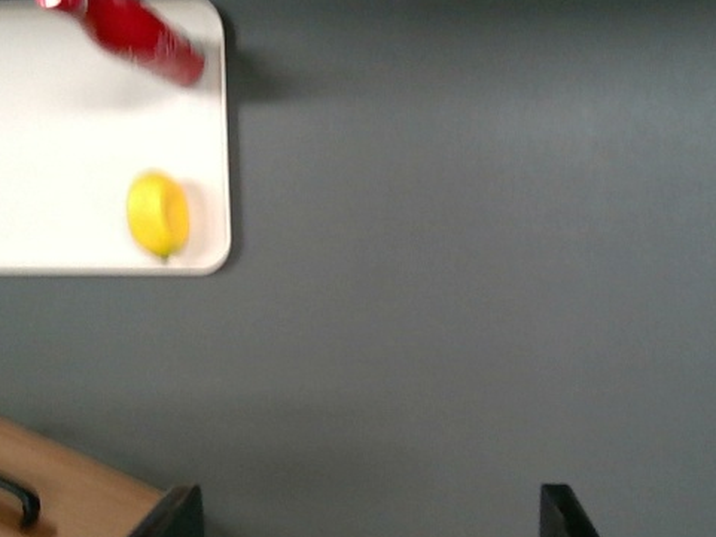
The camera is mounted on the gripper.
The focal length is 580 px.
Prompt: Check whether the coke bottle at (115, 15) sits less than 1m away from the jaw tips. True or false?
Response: true

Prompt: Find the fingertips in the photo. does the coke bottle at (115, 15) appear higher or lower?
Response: higher

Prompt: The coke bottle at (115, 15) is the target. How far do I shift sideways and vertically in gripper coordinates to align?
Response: left by 0.208m / up by 0.230m

